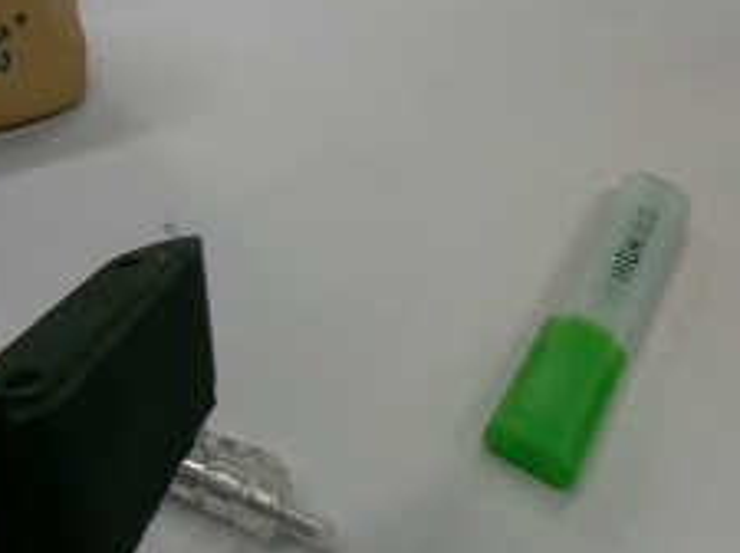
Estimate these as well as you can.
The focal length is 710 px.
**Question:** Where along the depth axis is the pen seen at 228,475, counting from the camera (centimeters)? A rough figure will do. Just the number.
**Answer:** 15

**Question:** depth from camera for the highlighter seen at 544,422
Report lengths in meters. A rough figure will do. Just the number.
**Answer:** 0.16

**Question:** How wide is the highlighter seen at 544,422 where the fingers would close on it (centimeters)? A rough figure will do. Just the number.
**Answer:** 2

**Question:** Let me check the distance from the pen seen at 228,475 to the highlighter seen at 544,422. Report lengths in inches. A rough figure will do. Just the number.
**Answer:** 3

